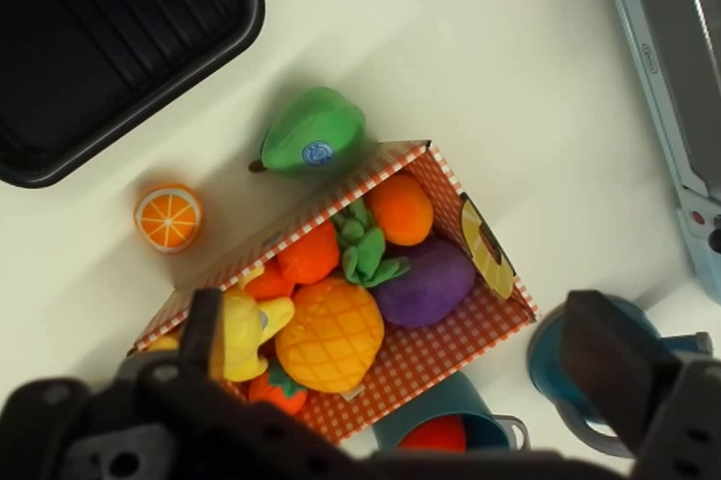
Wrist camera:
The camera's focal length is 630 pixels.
1. At which pixel can you see the pineapple plush toy, and how far away, in centimeters?
(329, 335), 49 cm
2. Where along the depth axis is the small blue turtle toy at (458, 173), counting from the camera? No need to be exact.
I can't see the small blue turtle toy here.
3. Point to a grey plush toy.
I can't see the grey plush toy here.
